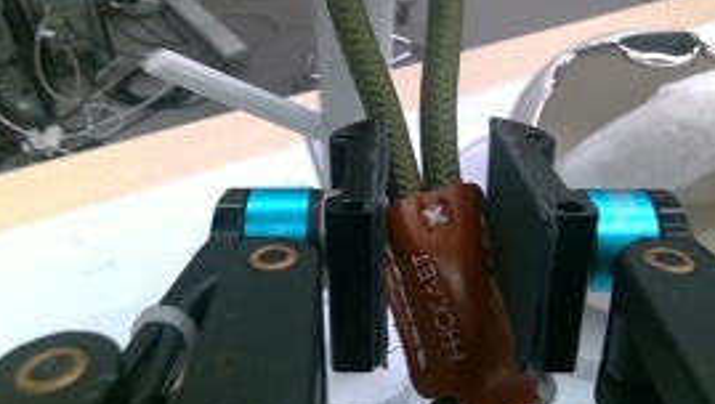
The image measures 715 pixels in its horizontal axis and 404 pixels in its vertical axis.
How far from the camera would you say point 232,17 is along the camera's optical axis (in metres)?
1.772

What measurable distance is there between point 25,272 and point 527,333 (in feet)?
0.942

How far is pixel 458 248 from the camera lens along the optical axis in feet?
0.320

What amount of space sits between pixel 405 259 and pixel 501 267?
0.016 m

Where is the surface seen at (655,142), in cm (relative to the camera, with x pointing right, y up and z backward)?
(9.7, 1.9, -18.1)

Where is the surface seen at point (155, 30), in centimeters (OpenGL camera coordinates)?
(-58.9, 50.3, -168.6)

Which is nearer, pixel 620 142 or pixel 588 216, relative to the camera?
pixel 588 216

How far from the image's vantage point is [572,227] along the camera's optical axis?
0.076 m

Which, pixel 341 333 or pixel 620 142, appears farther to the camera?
pixel 620 142

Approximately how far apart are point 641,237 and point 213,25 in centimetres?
167.5

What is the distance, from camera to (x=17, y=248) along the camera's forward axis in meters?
0.309

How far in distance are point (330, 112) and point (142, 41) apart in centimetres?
166.0

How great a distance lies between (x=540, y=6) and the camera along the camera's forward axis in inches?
74.22

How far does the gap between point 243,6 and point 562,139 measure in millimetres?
1744

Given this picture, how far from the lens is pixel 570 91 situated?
0.246 meters

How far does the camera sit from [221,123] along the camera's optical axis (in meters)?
0.400

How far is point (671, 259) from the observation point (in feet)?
0.242

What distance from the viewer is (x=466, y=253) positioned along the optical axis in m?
0.098

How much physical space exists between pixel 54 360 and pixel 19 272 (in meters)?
0.275

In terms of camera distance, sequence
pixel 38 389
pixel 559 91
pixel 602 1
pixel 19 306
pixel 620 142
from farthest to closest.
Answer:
pixel 602 1
pixel 19 306
pixel 559 91
pixel 620 142
pixel 38 389

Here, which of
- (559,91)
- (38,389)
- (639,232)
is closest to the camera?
(38,389)

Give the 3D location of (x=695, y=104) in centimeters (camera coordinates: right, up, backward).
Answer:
(10.6, 3.1, -17.4)

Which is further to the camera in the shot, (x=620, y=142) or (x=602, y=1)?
(x=602, y=1)
